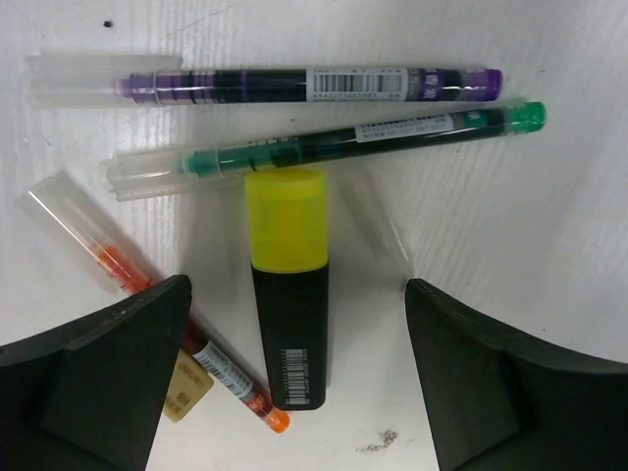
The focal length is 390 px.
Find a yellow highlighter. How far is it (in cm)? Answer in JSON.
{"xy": [287, 205], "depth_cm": 12.0}
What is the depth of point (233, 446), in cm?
19.2
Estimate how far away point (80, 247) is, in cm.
14.3
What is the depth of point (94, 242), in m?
0.142
